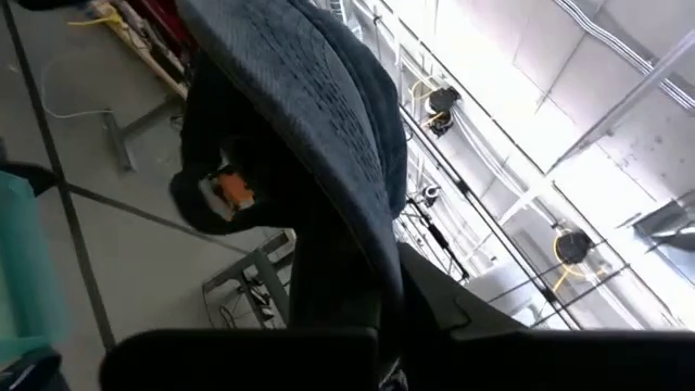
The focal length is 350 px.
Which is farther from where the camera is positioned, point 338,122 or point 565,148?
point 565,148

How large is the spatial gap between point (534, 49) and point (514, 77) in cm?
42.4

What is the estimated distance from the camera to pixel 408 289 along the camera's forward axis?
3.06 inches

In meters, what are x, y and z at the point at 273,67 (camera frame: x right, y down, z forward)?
(-0.017, -0.029, 0.079)

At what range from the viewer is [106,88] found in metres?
3.152

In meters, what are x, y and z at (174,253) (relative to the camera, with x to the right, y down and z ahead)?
(-1.332, 0.426, 2.667)

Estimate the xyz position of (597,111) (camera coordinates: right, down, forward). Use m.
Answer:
(1.950, -0.677, 2.730)

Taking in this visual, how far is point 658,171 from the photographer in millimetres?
2556

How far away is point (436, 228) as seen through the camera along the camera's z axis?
3394 millimetres

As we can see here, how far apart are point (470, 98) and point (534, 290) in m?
2.216

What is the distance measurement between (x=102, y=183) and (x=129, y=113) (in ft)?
4.165

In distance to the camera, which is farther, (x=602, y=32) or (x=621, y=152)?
(x=621, y=152)

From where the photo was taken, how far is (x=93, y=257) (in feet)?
6.194

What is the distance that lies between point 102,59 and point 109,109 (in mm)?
808

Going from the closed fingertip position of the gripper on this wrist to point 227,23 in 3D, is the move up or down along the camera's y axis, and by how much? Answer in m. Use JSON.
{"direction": "up", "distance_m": 0.057}

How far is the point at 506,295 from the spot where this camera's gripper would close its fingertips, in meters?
3.702

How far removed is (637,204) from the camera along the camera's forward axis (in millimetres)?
2845

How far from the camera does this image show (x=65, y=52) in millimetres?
2847

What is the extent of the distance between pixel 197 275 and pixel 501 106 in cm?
339.5

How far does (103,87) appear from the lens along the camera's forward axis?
3.100 metres

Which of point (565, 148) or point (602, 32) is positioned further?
point (565, 148)

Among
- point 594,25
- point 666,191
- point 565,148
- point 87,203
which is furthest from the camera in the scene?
point 565,148

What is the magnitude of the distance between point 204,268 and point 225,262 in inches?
17.59

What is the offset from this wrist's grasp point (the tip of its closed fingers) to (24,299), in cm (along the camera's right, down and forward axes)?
(-43.8, 11.5, 35.0)

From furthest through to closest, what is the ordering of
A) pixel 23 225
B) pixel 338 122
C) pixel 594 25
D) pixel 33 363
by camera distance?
1. pixel 594 25
2. pixel 23 225
3. pixel 33 363
4. pixel 338 122

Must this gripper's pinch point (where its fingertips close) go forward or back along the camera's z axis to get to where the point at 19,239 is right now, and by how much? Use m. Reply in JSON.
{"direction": "forward", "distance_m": 0.380}

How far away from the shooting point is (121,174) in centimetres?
260.3
